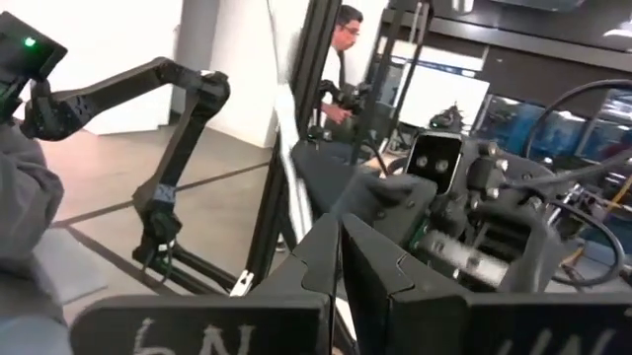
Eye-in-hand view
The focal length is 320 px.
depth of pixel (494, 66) From the lens, pixel (494, 66) is about 141.9in away.
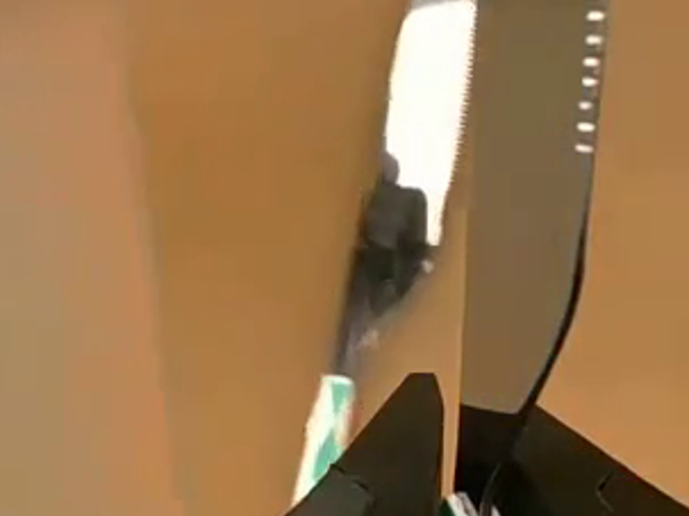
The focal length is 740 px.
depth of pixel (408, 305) From the lens, pixel (408, 305) is about 6.9in away.
